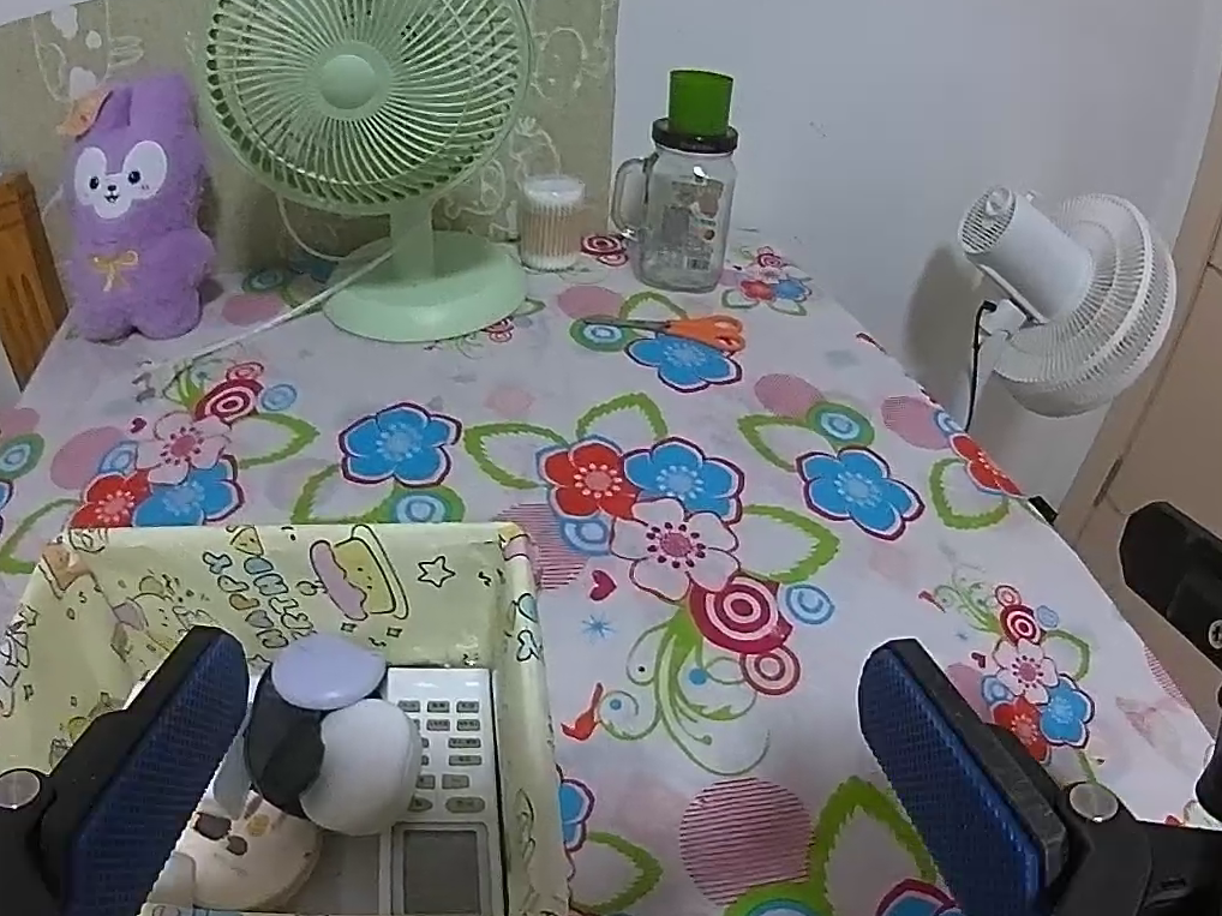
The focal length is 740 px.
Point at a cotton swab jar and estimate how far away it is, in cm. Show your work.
Location: (553, 221)
Endpoints: (551, 174), (551, 271)
Size in pixels = 271 - 174 = 97 px
Physical size ~ 8.8 cm
Depth = focal length * physical size / size in pixels = 740 * 8.8 / 97 = 67.1 cm
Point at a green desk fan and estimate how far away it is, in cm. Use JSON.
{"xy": [379, 125], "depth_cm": 41.6}
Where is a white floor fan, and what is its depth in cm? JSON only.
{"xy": [1070, 305], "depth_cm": 68.6}
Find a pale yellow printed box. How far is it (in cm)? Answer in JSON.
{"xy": [349, 563], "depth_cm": 26.8}
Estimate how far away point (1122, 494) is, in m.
1.108
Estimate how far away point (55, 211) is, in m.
0.568
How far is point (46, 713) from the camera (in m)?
0.214
